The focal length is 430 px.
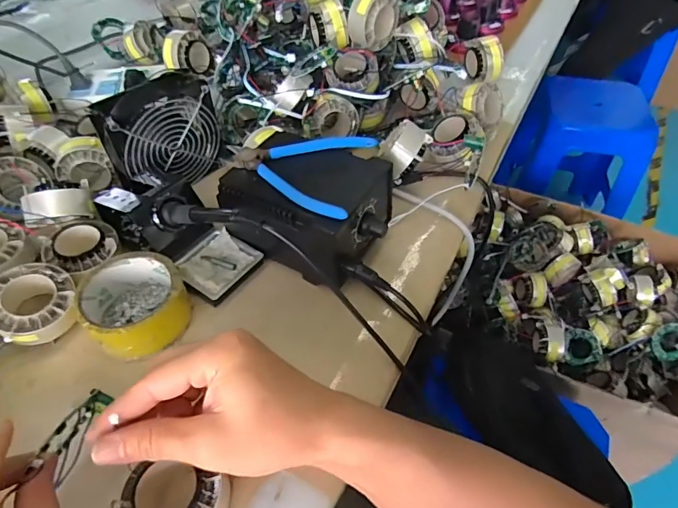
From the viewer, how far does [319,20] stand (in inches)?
21.83

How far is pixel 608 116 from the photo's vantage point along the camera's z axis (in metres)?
1.236

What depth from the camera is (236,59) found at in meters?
0.542

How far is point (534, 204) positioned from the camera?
0.986m

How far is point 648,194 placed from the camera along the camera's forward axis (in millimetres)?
1680

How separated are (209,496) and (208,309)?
0.170m

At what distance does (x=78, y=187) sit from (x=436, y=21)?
53.8cm

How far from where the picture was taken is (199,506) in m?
0.291

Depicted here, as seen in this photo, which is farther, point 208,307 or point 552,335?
point 552,335

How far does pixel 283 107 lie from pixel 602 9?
65.35 inches

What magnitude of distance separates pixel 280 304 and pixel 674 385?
0.832m

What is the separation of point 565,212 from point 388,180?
2.388ft

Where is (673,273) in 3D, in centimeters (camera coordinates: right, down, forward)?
(72.2, 4.2, 92.0)

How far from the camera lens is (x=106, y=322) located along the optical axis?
417mm

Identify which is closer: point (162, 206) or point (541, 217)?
point (162, 206)

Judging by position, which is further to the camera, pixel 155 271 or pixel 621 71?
pixel 621 71

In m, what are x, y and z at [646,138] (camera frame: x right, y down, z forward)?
(0.864, -0.324, 1.196)

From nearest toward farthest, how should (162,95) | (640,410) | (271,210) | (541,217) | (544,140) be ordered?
(271,210), (162,95), (640,410), (541,217), (544,140)

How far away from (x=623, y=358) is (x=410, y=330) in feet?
2.142

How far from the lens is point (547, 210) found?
0.989m

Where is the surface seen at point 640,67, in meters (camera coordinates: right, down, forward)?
(1.131, -0.702, 1.595)

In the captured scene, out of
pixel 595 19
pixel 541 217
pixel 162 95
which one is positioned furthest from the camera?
pixel 595 19

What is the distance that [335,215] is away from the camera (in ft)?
1.218
